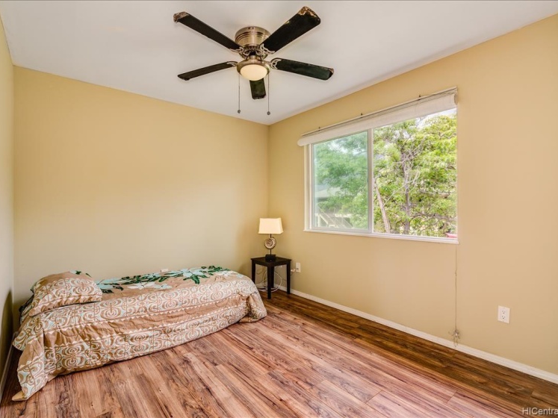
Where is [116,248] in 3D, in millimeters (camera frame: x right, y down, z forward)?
(-1834, 451, 3104)

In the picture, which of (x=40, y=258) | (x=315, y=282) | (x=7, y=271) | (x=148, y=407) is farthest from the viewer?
(x=315, y=282)

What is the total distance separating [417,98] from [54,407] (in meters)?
3.71

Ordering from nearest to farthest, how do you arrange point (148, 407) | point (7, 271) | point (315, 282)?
point (148, 407)
point (7, 271)
point (315, 282)

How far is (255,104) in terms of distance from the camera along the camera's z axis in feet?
11.7

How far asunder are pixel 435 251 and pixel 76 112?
3.85 metres

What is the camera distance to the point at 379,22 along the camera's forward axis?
2.02 m

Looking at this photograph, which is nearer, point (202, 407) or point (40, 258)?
point (202, 407)

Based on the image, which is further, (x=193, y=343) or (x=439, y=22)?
(x=193, y=343)

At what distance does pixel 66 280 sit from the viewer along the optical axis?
225 centimetres

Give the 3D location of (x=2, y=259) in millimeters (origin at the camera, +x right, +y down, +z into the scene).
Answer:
(-1999, 364, 1975)

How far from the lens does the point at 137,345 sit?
91.1 inches

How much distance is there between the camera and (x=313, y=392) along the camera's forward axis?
1879 millimetres

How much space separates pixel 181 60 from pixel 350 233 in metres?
2.54

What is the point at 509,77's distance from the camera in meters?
2.18

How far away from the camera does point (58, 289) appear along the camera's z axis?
84.4 inches

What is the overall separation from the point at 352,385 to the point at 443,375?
0.71 metres

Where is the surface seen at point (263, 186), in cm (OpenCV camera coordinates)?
(-26, -37, 450)

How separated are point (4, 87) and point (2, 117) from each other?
0.29 meters

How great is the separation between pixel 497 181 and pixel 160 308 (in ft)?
9.95

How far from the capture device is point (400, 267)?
2845mm

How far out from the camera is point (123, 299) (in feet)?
7.70
